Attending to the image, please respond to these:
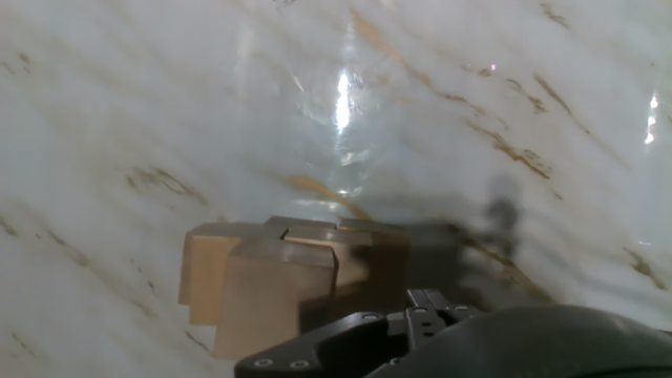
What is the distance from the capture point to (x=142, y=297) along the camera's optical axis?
0.440 meters

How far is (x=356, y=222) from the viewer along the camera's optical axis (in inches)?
16.45

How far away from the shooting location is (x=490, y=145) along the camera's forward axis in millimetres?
427

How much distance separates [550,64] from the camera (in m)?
0.421

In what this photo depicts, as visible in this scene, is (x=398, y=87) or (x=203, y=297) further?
(x=398, y=87)

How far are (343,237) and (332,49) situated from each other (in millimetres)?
178

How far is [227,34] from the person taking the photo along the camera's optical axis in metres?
0.421

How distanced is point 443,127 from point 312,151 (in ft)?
0.394

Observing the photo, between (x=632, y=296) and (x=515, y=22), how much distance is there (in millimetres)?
270

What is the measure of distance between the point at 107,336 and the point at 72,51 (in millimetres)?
260

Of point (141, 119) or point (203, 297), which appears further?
point (141, 119)

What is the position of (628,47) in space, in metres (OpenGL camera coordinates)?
(0.252, 0.126, -0.420)

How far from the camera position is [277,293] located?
263 millimetres

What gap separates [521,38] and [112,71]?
0.363m

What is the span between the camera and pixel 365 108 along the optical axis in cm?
42.5

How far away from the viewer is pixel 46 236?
1.429 feet

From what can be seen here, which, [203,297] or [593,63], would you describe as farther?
[593,63]

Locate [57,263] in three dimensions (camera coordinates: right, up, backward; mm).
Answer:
(-262, -66, -437)

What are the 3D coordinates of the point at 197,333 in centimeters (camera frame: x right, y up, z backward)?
(-13.4, -13.2, -44.1)

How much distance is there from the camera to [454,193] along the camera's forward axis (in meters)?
0.430

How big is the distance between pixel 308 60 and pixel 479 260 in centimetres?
23.8
